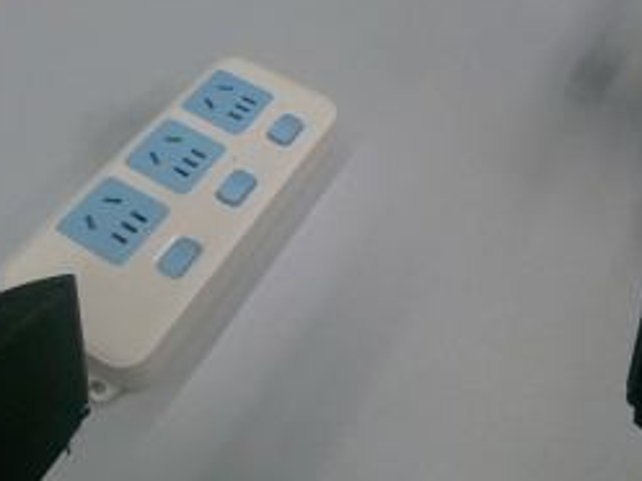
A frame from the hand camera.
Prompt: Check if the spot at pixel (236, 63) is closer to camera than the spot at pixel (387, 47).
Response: yes

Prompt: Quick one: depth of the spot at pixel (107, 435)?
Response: 0.213 m

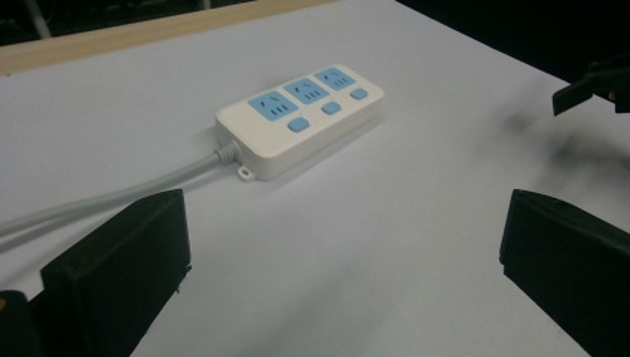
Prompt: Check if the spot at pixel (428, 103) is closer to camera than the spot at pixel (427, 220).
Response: no

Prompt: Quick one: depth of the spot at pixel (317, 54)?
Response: 0.423 m

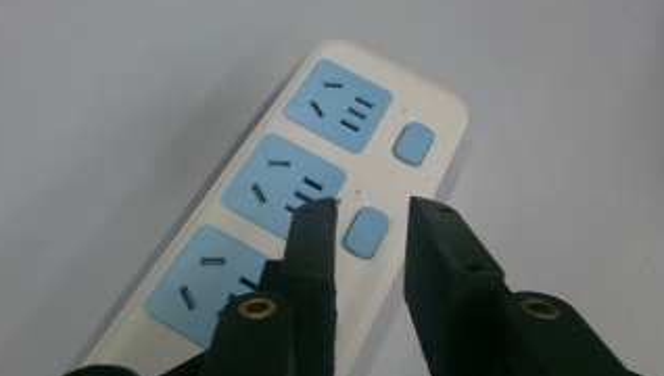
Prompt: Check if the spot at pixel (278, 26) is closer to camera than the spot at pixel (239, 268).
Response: no

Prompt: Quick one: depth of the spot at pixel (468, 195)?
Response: 0.205 m

